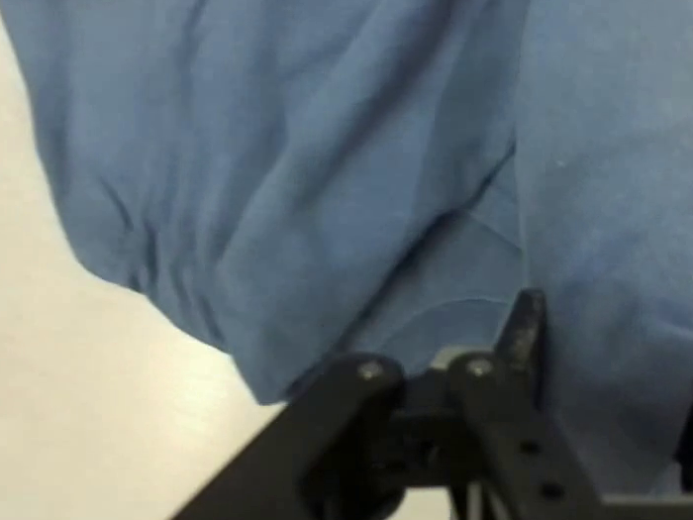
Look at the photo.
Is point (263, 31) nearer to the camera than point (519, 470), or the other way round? Point (519, 470)
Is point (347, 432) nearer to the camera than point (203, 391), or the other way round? Point (347, 432)
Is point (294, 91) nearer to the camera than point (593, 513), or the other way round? Point (593, 513)
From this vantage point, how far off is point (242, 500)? About 9.7 centimeters
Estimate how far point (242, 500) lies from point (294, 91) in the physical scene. About 24.2 centimeters
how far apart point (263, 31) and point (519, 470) About 26.2 centimeters
